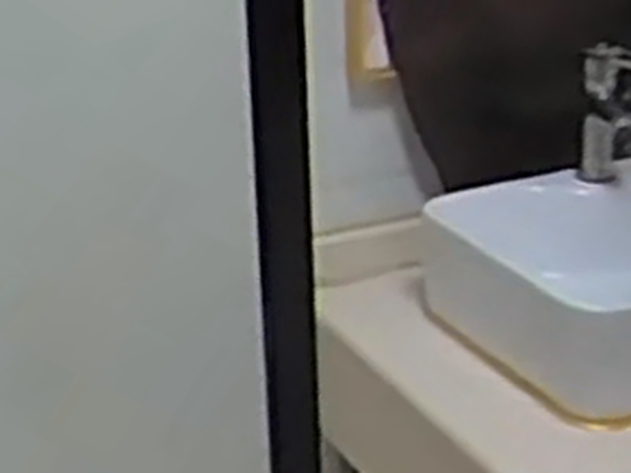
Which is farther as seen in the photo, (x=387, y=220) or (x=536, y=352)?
(x=387, y=220)

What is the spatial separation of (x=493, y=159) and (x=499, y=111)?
0.068 metres

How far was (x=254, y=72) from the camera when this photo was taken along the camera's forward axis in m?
0.281

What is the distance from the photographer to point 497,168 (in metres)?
1.649

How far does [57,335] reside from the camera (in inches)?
58.40

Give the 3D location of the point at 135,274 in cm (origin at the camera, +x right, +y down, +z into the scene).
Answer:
(-19.3, 4.1, 146.3)

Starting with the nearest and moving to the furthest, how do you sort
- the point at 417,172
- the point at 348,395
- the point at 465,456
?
the point at 465,456
the point at 348,395
the point at 417,172

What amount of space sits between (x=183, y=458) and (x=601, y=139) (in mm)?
602

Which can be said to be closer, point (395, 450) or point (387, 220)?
point (395, 450)

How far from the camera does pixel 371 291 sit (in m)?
1.580

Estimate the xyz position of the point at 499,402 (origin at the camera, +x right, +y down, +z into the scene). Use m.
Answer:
(0.184, 0.166, 1.358)

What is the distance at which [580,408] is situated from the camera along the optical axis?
4.333 ft

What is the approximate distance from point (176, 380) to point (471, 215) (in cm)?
37.4

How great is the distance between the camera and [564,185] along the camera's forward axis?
151.8 centimetres

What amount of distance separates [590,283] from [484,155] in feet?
0.736

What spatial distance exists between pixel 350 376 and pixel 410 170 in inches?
11.39

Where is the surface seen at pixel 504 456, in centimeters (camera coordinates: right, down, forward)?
(17.7, 20.6, 127.2)

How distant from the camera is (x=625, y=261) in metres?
1.519

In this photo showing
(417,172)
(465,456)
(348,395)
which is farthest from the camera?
(417,172)

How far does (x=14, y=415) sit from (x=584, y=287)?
648 millimetres

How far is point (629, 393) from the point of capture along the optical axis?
131.6 cm

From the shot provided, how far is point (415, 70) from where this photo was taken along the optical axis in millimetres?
1542

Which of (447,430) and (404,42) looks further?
(404,42)
